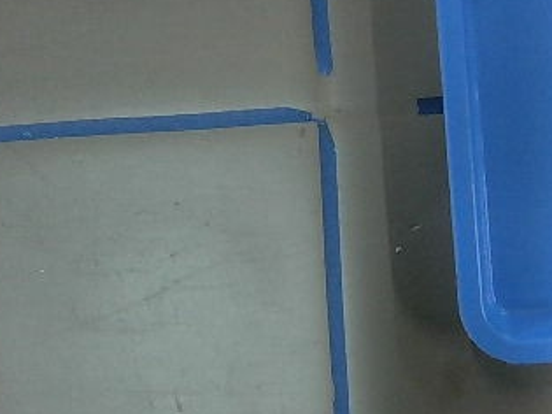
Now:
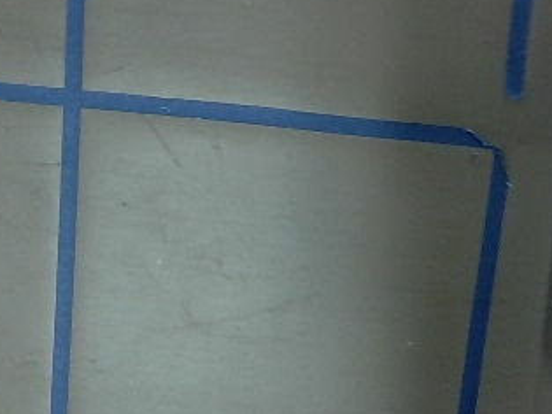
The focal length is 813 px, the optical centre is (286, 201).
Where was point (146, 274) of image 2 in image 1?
[33, 284]
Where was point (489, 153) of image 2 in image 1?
[314, 125]
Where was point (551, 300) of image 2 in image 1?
[393, 248]
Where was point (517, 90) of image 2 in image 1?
[326, 67]
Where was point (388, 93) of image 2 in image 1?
[216, 88]
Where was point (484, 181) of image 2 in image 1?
[314, 151]
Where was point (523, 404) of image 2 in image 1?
[389, 348]
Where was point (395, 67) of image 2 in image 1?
[218, 65]
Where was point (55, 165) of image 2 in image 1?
out of view
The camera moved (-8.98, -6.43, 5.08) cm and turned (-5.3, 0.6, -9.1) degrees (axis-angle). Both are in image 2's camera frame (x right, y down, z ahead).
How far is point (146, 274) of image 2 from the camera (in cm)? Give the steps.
Same point in image 1: (33, 284)
Lens distortion: small
With the camera's turn undone = (33, 284) rotated by (5.3, -0.6, 9.1) degrees = (20, 167)
Parallax in x = 20 - 146 = -126 px
Pixels from centre = 20 - 286 = -266 px
Depth = (focal length * move right - pixels from centre * move ahead) / parallax = (813 * (-8.98) - (-266) * 5.08) / (-126) = (-7300.74 - (-1351.28)) / (-126) = -5949.46 / (-126) = 47.2 cm
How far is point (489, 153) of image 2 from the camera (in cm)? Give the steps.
Same point in image 1: (314, 125)
Lens distortion: small
With the camera's turn undone = (314, 125) rotated by (5.3, -0.6, 9.1) degrees = (324, 53)
Parallax in x = 324 - 489 = -165 px
Pixels from centre = 324 - 286 = 38 px
Depth = (focal length * move right - pixels from centre * move ahead) / parallax = (813 * (-8.98) - 38 * 5.08) / (-165) = (-7300.74 - 193.04) / (-165) = -7493.78 / (-165) = 45.4 cm
